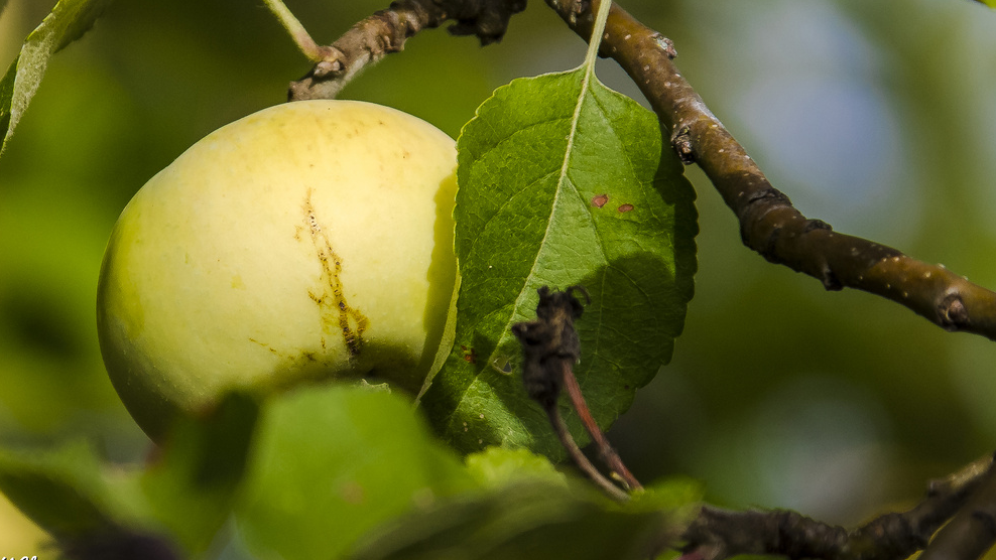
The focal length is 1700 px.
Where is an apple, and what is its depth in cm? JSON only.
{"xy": [283, 260], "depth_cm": 24.4}
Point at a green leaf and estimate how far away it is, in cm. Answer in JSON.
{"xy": [4, 107], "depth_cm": 22.9}
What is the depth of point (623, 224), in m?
0.254
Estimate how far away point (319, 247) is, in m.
0.245
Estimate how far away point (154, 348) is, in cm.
24.6
